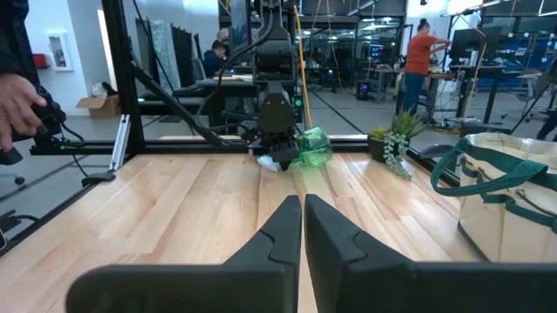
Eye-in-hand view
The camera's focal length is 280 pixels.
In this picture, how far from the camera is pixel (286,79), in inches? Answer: 20.2 in
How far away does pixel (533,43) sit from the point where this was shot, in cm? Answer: 441.6 cm
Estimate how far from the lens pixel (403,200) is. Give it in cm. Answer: 51.2 cm
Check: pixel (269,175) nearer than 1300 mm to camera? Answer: yes
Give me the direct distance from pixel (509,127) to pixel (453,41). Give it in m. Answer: 1.588 m
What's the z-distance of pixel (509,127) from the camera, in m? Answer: 4.310 m
